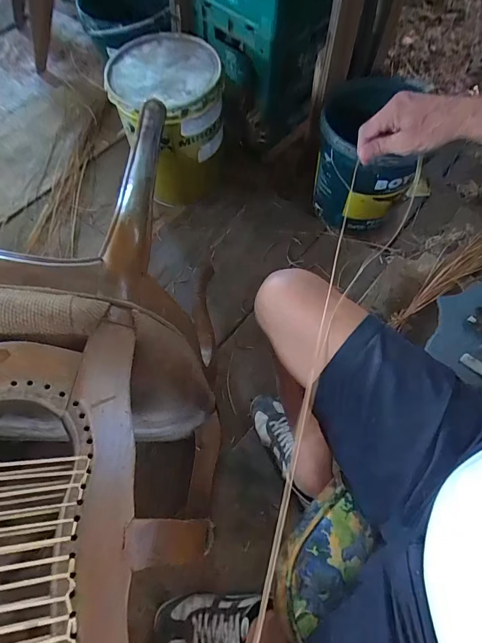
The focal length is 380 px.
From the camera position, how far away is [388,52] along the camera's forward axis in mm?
1379

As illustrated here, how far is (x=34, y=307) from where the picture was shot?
0.440m

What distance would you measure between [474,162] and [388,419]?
114.0 cm

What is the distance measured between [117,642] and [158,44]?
1074 mm

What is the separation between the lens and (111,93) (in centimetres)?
94.0

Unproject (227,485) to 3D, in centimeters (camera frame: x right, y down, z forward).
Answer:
(-2.9, 36.2, 84.1)

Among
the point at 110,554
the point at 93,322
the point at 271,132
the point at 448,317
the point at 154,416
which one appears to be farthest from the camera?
the point at 271,132

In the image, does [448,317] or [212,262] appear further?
[212,262]

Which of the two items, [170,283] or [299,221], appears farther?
[299,221]

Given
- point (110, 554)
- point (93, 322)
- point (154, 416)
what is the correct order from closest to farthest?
point (110, 554) < point (93, 322) < point (154, 416)

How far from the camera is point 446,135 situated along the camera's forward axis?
18.53 inches

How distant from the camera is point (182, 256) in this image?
3.559 ft

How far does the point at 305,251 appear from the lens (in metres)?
1.107

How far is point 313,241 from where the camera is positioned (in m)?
1.142

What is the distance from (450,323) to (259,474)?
540mm

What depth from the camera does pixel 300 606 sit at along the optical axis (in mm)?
463

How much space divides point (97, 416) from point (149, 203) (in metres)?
0.315

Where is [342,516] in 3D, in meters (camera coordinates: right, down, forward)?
(0.135, 0.259, 0.505)

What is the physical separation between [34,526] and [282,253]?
950 mm

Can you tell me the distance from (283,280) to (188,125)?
596 mm

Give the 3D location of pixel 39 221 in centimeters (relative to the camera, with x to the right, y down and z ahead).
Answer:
(-63.1, -31.4, 119.3)

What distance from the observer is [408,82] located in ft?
5.469
